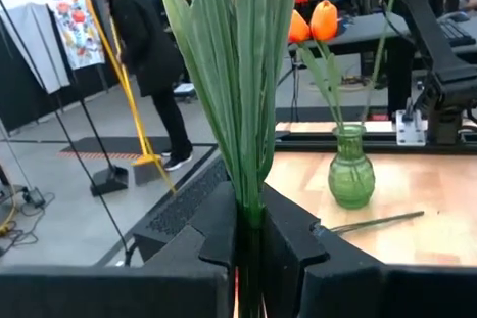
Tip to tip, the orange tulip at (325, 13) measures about 4.7 centimeters.
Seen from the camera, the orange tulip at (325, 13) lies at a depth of 40.1 centimeters.
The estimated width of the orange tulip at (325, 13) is 3.2 centimeters.
